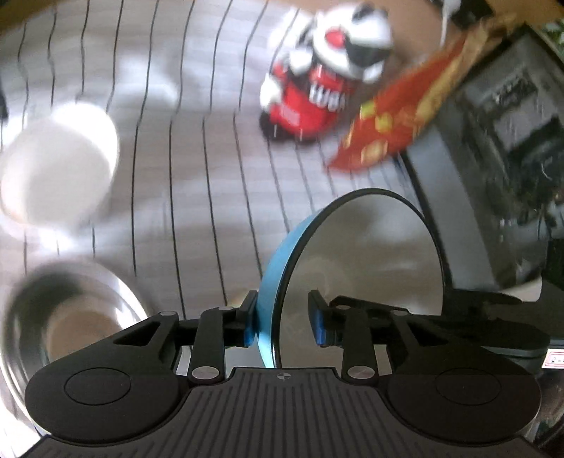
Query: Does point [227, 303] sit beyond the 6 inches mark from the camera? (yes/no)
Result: Yes
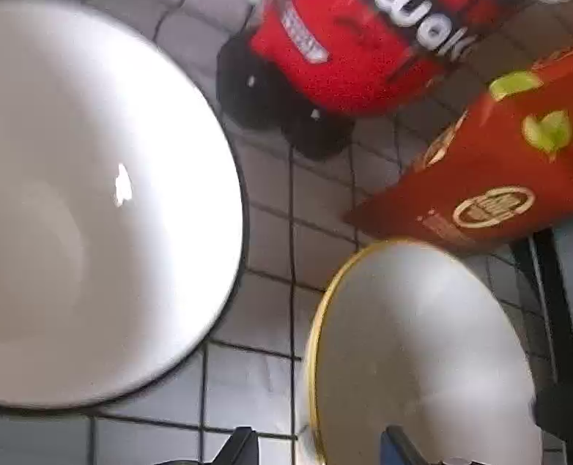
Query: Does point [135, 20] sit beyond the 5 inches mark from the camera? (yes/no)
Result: Yes
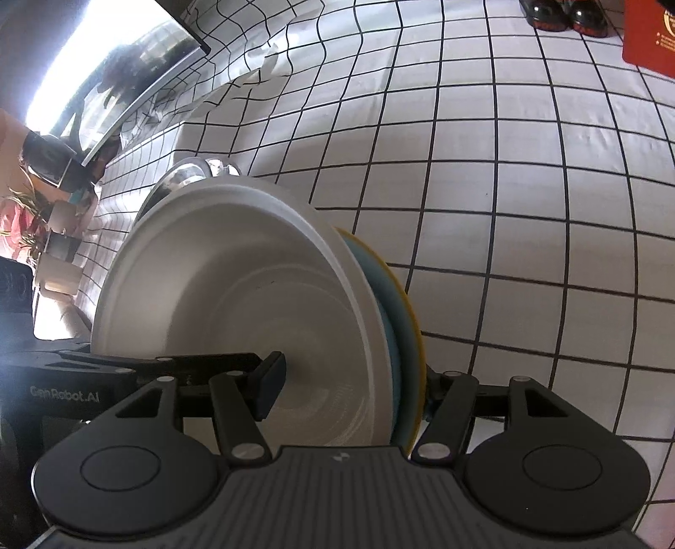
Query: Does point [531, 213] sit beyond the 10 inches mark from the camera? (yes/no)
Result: No
